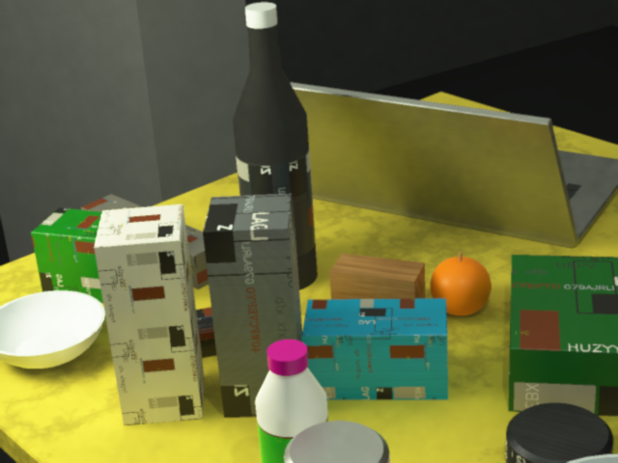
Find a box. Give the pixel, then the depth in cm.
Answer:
[151,313], 98.0 cm

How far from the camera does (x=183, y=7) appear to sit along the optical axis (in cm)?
201.5

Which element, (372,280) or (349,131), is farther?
(349,131)

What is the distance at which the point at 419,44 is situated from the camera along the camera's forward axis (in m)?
4.215

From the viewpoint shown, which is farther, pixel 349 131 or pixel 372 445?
pixel 349 131

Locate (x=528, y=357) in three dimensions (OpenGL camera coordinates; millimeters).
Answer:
(188, -108, -986)

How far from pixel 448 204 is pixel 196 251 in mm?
293

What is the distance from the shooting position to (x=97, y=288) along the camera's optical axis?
4.011ft

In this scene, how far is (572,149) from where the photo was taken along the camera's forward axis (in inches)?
59.60

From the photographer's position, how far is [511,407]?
1.012 m

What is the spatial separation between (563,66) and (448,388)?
3.430m

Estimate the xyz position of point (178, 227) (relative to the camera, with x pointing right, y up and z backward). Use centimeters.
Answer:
(-11.0, 0.4, -97.1)

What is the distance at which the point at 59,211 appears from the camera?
125.6 cm

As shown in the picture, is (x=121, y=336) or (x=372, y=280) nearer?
(x=121, y=336)

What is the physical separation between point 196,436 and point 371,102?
40.0 cm

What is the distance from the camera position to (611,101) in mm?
3945

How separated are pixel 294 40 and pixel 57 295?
284.0 cm

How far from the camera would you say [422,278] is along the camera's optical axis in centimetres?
115.4
